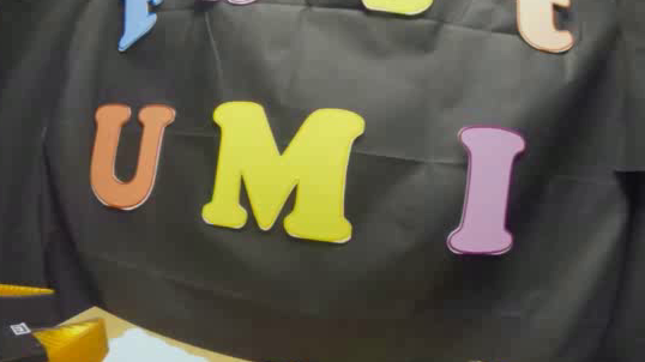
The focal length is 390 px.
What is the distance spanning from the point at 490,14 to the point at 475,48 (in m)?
0.142

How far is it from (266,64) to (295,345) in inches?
30.61

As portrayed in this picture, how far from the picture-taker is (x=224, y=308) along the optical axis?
0.866 meters

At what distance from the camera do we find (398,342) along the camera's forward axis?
799mm

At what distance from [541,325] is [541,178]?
41.8cm

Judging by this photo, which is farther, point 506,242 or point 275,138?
point 275,138

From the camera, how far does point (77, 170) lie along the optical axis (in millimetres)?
1014

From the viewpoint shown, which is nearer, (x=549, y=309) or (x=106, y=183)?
(x=549, y=309)

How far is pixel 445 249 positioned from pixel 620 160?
0.572m

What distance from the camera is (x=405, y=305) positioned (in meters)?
0.796

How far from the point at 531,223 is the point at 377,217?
1.208 ft

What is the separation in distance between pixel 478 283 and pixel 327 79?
2.120 feet

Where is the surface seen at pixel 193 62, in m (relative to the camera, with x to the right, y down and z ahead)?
(-0.368, -0.369, 0.969)

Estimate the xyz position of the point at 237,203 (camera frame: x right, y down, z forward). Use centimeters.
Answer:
(-20.0, 5.7, 87.8)

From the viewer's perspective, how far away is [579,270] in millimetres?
752

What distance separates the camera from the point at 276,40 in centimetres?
90.5

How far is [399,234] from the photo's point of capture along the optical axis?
2.616 ft

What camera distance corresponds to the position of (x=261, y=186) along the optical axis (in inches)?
34.08

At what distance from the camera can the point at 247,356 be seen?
0.854 meters

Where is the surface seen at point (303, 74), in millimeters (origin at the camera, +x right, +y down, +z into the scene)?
(-51, -289, 883)
